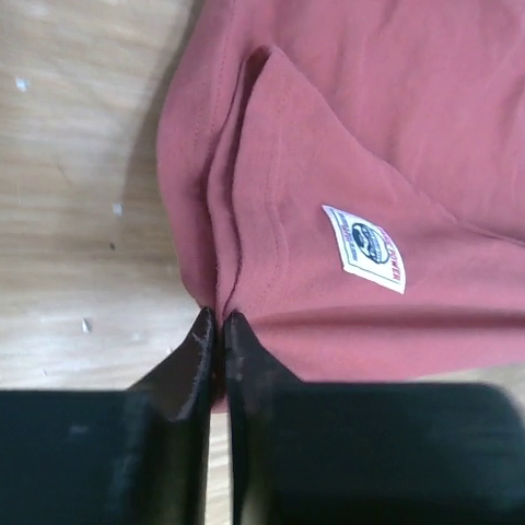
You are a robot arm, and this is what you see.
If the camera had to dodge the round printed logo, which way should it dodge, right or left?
left

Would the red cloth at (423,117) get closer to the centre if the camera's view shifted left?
no

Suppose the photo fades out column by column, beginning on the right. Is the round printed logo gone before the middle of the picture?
yes

